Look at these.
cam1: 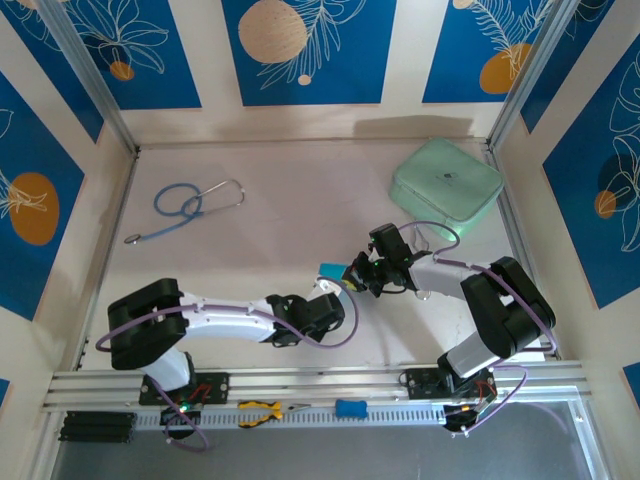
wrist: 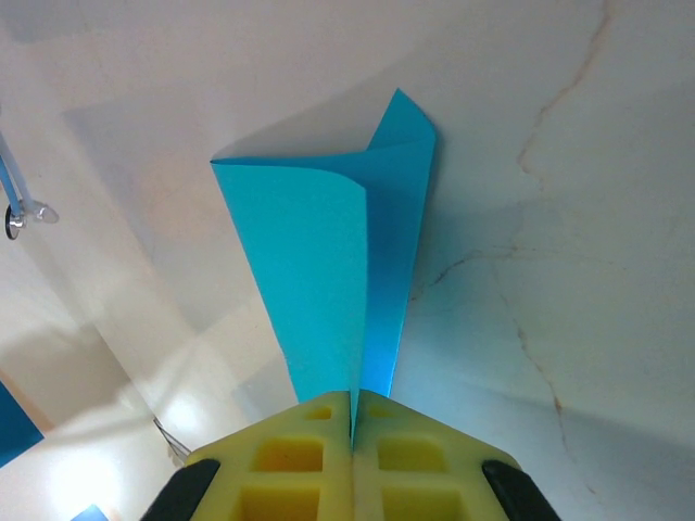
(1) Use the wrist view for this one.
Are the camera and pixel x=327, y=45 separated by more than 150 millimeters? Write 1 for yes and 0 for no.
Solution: 0
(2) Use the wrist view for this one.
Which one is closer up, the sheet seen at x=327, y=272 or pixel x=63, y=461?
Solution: The sheet seen at x=327, y=272
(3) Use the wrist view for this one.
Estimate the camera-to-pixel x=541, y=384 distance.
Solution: 86 millimeters
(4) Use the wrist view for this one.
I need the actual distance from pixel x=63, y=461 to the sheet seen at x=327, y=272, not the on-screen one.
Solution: 694 millimeters
